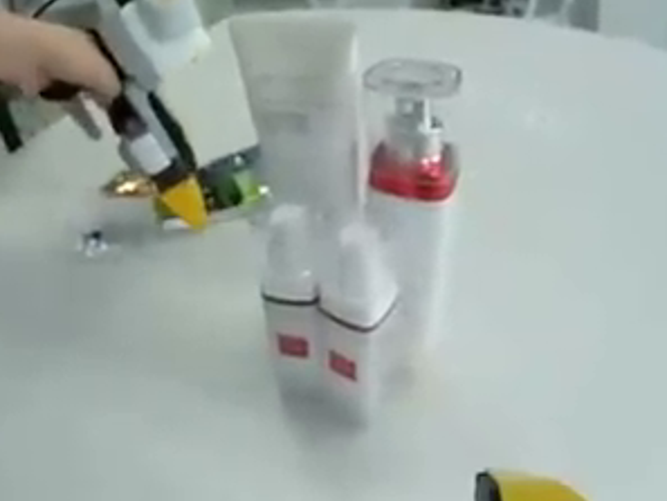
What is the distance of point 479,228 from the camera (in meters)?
0.374

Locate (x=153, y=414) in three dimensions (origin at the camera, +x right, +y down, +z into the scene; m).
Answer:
(-0.102, 0.097, 0.253)

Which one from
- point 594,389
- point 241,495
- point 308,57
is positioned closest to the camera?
point 308,57

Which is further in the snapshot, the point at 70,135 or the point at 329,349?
the point at 70,135

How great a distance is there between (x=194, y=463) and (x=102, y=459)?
0.056 metres

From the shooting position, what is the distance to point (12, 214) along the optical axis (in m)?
0.447

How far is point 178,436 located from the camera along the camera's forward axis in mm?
241

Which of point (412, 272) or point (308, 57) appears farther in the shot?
point (412, 272)

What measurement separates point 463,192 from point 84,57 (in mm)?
333

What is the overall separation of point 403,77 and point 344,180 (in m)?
0.058

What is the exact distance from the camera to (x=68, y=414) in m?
0.250

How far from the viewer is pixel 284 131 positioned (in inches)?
8.46

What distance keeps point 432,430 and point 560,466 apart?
0.254 feet

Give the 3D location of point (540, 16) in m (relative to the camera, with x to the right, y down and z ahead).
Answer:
(0.859, -0.888, 1.581)

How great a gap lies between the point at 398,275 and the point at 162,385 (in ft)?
0.518

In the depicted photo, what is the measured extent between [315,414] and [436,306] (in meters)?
0.088

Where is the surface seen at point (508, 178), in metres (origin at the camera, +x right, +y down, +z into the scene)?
(0.169, -0.067, 0.429)

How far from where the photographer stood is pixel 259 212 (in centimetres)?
40.5

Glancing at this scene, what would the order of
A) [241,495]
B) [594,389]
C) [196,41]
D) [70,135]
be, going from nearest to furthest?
[241,495] < [594,389] < [196,41] < [70,135]

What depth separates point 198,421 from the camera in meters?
0.250

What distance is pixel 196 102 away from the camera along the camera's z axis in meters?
0.635

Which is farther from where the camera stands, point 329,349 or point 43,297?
point 43,297

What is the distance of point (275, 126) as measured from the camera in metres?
0.216
